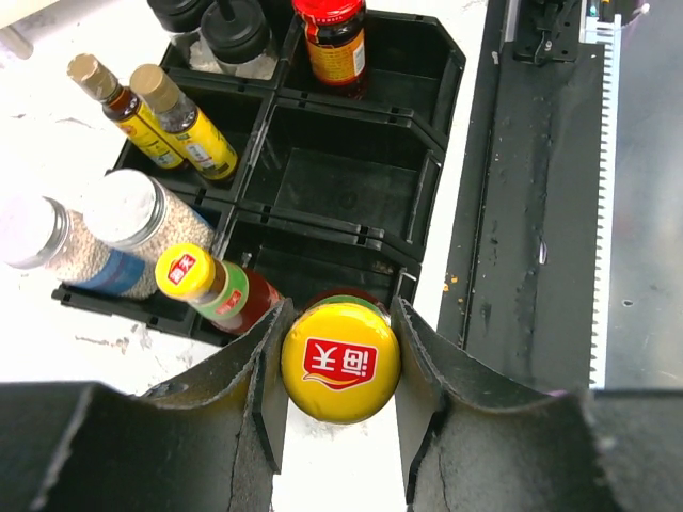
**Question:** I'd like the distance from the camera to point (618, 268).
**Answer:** about 16.1 in

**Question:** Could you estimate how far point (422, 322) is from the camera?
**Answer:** about 4.7 in

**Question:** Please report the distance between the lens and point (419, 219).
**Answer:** about 15.8 in

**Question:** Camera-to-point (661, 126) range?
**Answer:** about 17.5 in

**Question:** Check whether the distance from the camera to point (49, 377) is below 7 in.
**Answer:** no

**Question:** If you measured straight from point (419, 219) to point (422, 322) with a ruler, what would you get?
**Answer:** about 11.5 in

